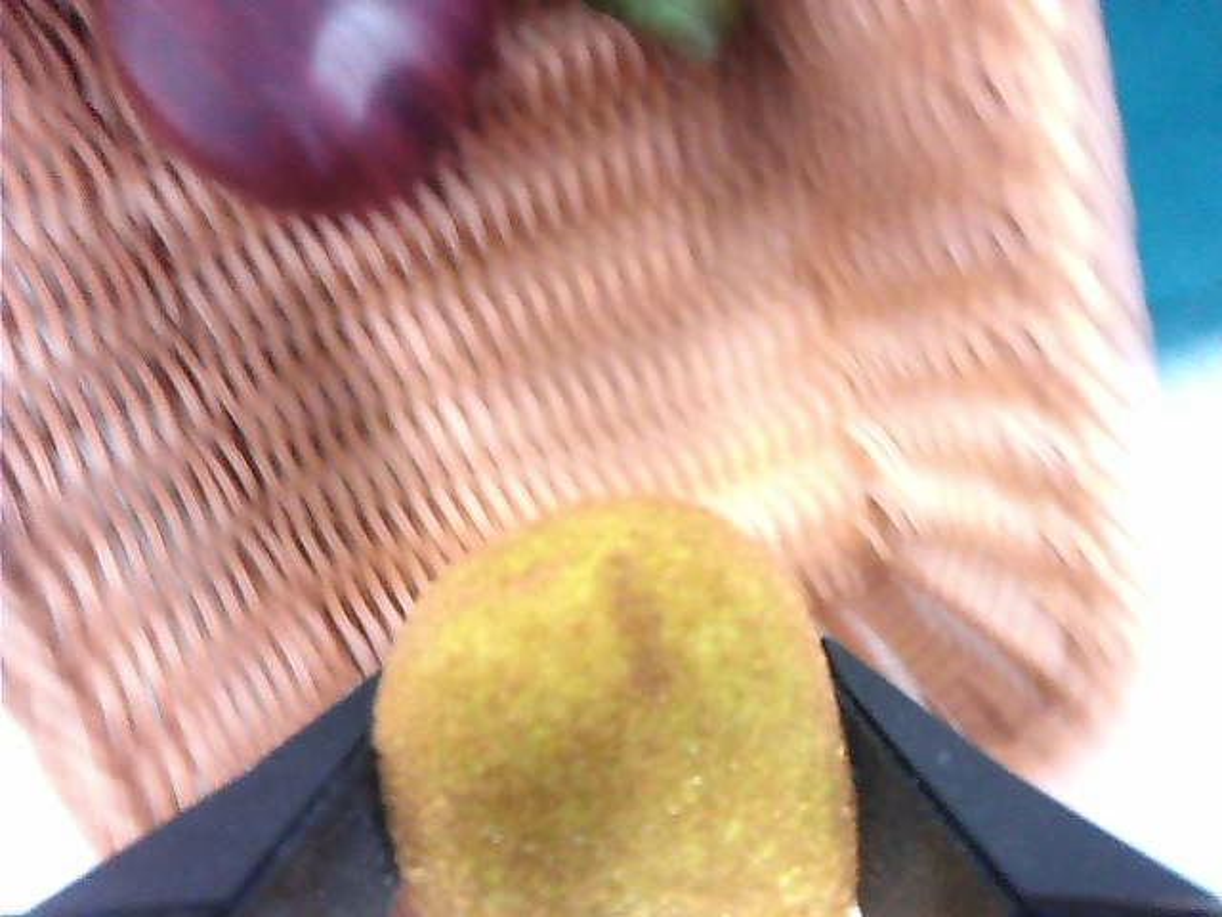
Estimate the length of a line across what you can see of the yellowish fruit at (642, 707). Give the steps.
True size ≈ 4.9 cm
Opposite edges: (375, 707), (837, 707)
Apparent size = 837 − 375 = 462 px
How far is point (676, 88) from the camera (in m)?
0.18
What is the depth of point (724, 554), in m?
0.09
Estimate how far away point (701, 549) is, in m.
0.09
